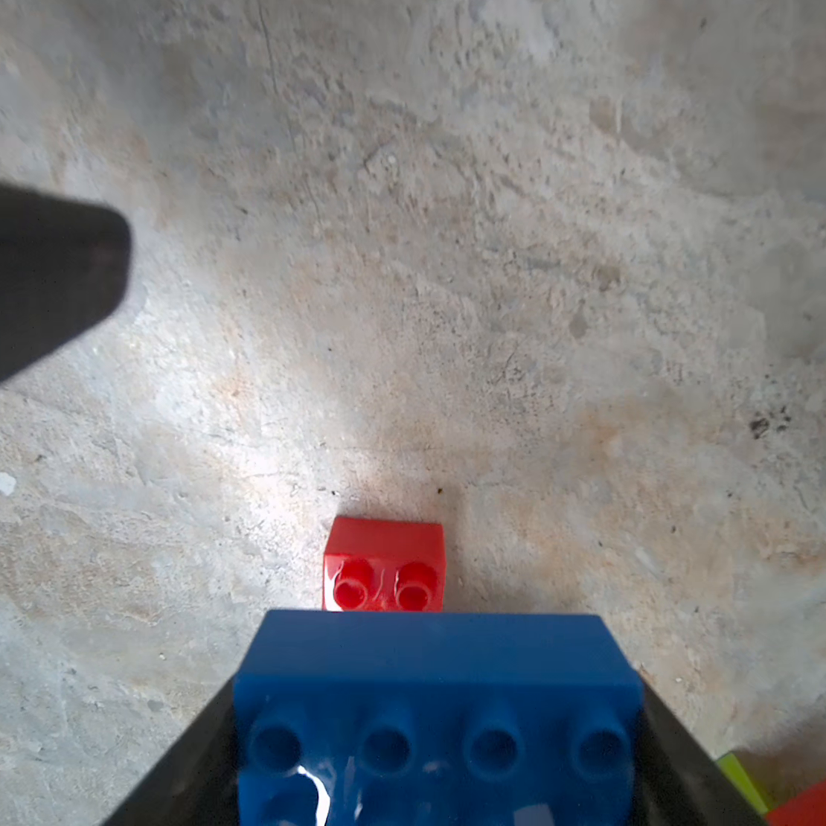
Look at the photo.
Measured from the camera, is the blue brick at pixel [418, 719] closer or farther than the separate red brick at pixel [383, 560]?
closer
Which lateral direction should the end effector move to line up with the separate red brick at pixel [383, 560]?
left
